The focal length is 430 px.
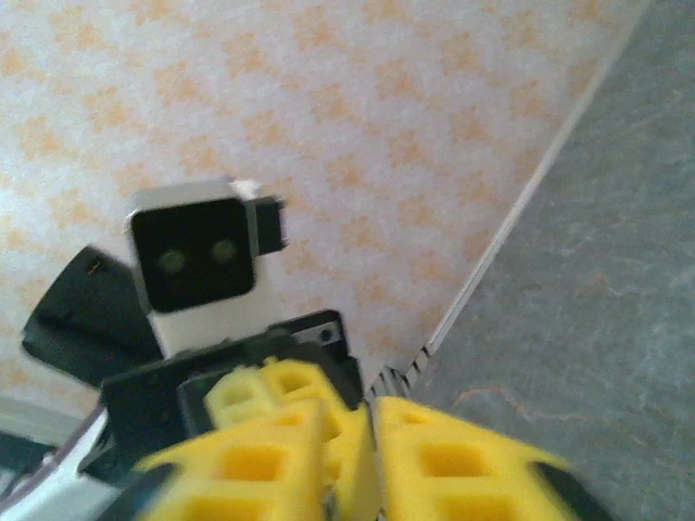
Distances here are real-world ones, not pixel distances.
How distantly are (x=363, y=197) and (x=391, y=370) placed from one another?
300 mm

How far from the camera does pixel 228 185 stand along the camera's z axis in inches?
6.37

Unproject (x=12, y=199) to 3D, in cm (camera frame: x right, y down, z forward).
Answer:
(-44.6, -7.6, 55.2)

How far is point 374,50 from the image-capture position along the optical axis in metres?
0.561

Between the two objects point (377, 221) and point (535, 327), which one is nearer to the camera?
point (535, 327)

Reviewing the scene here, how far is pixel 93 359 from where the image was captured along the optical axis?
21.1 centimetres

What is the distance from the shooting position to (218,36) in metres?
0.529

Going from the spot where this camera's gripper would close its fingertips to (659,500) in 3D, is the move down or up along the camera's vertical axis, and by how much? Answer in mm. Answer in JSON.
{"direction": "down", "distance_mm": 128}

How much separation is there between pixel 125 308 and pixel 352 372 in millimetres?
119

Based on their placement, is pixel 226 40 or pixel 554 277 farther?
pixel 226 40

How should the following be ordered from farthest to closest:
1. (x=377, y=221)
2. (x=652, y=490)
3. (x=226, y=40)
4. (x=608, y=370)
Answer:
(x=377, y=221), (x=226, y=40), (x=608, y=370), (x=652, y=490)

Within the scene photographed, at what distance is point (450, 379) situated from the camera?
0.546 meters

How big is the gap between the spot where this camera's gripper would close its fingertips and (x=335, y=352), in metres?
0.104

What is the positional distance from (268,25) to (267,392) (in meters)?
0.527

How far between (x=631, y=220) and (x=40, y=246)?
2.341 feet

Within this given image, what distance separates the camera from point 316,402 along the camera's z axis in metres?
0.086

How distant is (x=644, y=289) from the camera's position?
0.355 m

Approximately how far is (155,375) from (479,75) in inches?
23.02

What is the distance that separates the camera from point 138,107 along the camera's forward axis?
0.541 meters

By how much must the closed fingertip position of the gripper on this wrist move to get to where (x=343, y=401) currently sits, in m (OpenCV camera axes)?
(-0.003, 0.011, 0.042)

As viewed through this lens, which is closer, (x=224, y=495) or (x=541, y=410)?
(x=224, y=495)

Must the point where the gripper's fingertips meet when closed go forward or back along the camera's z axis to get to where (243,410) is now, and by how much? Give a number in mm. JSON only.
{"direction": "forward", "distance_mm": 38}

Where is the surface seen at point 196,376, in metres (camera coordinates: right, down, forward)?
(-0.057, 0.044, 0.156)

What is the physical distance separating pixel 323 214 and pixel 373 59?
222 millimetres

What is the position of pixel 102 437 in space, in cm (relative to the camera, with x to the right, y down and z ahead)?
(-15.5, 11.2, 26.1)

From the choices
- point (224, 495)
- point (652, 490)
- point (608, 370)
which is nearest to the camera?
point (224, 495)

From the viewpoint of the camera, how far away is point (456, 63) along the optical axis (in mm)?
581
